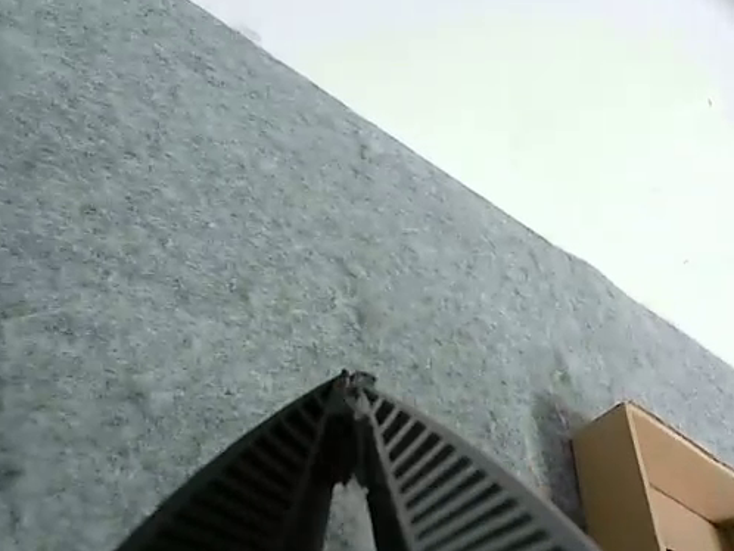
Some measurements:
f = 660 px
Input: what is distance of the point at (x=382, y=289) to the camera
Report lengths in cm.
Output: 34.6 centimeters
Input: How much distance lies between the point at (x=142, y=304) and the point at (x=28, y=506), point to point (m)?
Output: 0.083 meters
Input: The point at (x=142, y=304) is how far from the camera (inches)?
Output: 9.6 inches
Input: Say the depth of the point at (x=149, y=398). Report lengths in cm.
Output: 22.1 centimeters
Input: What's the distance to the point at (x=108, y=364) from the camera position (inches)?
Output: 8.7 inches
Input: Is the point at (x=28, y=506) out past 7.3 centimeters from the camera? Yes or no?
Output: yes
